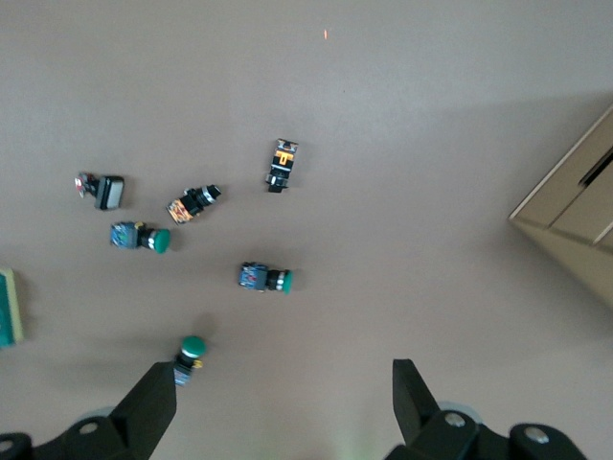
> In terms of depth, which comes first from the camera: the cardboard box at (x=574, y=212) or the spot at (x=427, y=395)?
the spot at (x=427, y=395)
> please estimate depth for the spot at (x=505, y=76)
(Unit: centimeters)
52.3 cm
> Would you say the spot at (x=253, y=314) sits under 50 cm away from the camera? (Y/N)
N
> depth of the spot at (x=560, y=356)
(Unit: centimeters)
62.5 cm
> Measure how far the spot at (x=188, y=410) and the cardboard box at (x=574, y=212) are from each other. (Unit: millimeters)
667 mm
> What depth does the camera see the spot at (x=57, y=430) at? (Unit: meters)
0.652 m
